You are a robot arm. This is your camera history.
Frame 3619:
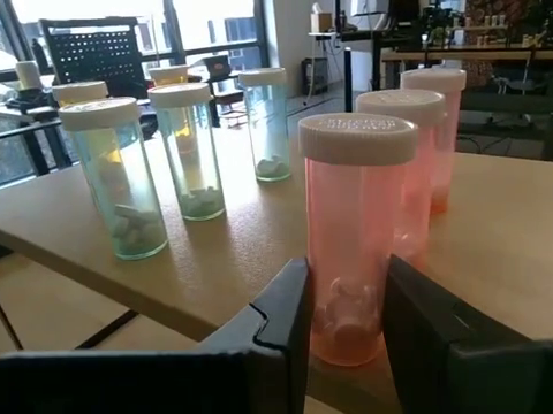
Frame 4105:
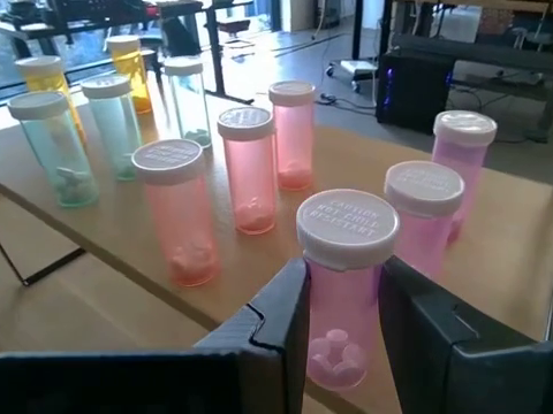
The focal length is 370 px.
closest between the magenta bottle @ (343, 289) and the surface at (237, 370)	the surface at (237, 370)
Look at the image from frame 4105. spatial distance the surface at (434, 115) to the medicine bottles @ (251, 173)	105.8 inches
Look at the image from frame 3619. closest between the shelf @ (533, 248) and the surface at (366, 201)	the surface at (366, 201)
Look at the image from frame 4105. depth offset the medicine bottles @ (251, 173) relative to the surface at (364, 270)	3.6 inches
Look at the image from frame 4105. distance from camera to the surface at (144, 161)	5.6 inches
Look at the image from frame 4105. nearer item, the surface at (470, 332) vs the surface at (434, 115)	the surface at (470, 332)
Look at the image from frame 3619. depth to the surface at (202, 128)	6.7 inches
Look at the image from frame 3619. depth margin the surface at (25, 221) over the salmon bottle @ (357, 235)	4.7 inches
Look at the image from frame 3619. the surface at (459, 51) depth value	99.1 inches
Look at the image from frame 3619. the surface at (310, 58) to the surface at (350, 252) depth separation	206.6 inches
